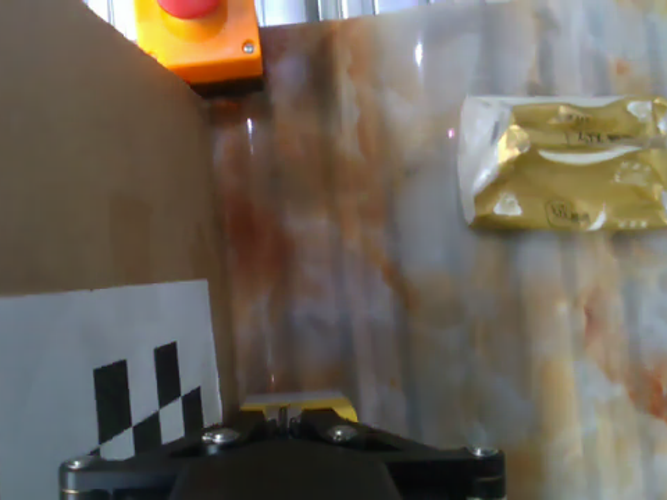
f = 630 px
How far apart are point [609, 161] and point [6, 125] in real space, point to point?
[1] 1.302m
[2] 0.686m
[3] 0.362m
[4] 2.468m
[3] 0.362m
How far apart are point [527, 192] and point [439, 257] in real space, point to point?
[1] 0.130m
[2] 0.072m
[2] 0.072m
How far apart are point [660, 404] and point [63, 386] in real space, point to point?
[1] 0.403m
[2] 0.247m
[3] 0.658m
[1] 0.403m
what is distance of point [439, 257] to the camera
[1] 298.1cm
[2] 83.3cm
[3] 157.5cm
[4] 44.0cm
[4] 44.0cm
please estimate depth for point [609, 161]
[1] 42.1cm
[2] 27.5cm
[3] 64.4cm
[1] 42.1cm
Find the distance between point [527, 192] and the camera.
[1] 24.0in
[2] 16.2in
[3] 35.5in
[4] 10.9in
[2] 16.2in
